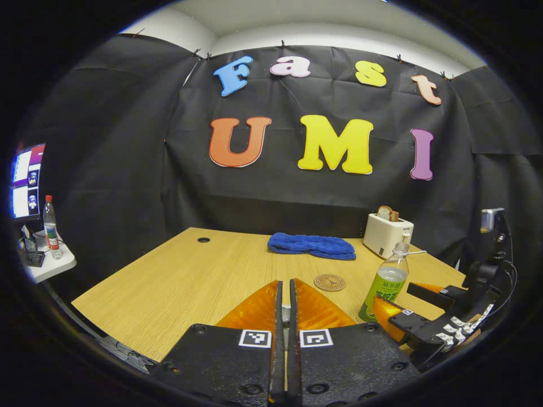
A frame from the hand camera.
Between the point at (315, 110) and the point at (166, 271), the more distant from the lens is the point at (315, 110).
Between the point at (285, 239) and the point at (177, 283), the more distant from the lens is the point at (285, 239).
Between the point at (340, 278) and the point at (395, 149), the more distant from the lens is the point at (395, 149).
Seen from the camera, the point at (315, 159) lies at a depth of 75 centimeters.
